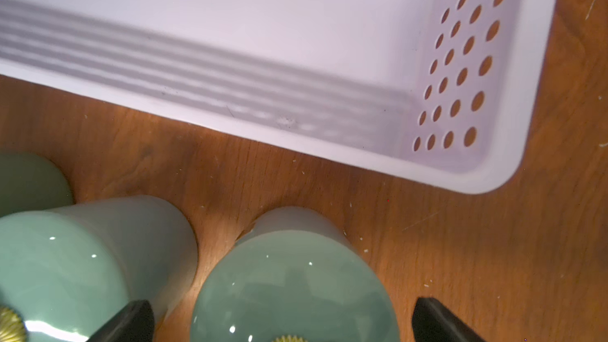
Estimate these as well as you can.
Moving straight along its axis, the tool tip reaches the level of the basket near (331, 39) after 13.8 centimetres.
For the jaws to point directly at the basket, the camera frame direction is up.
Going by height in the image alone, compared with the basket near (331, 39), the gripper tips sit lower.
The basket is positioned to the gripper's right.
